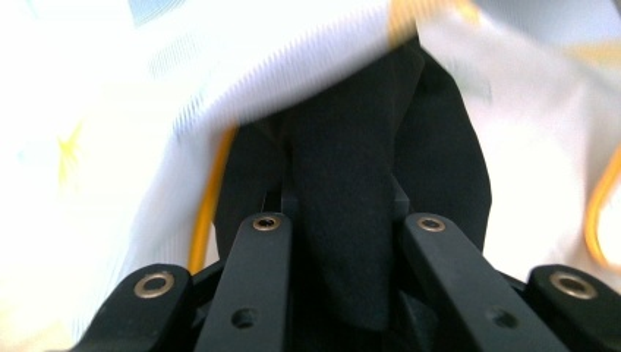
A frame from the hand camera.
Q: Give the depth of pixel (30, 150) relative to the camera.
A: 6.7 inches
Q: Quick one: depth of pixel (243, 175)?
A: 4.8 inches
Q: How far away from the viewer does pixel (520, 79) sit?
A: 8.2 inches
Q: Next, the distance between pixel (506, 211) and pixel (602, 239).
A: 1.9 inches
